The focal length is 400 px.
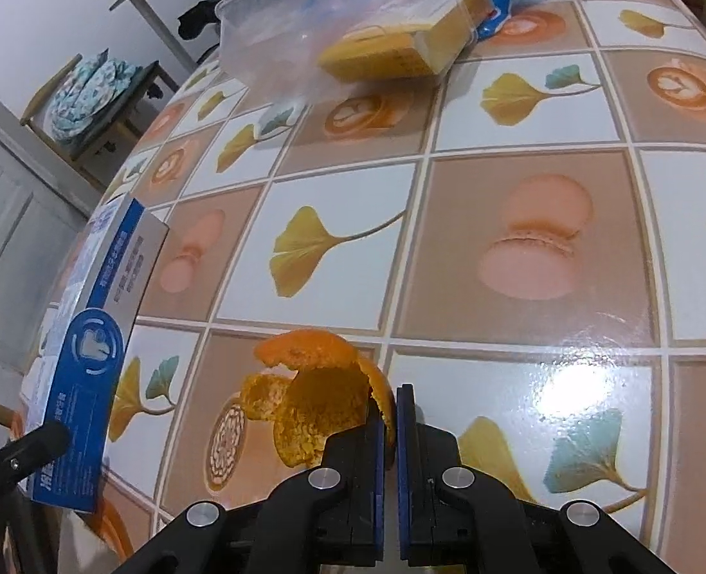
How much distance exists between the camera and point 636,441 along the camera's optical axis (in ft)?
0.298

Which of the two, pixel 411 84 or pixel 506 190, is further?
pixel 411 84

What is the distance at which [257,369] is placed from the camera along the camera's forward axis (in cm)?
16.9

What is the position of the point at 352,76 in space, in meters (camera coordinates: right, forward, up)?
(-0.003, 0.226, 0.132)

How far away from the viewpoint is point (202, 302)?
21.0cm

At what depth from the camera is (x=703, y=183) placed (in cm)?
11.3

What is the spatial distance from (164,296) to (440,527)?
0.710 feet

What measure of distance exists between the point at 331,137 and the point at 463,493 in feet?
0.707

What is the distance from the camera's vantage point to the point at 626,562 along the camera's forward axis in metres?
0.045

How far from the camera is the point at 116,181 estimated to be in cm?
38.5

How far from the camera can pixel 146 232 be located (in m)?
0.250

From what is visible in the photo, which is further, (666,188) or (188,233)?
(188,233)

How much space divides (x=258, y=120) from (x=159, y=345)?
7.53 inches

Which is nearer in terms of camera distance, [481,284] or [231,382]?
[481,284]

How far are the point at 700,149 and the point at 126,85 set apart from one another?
5.443 feet

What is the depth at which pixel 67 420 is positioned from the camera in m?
0.176

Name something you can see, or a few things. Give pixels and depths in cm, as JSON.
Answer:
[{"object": "yellow box", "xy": [404, 49], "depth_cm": 18.7}, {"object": "tabletop", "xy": [514, 266], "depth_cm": 14.0}]

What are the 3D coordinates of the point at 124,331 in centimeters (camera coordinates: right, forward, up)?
(-15.0, 22.7, -2.7)
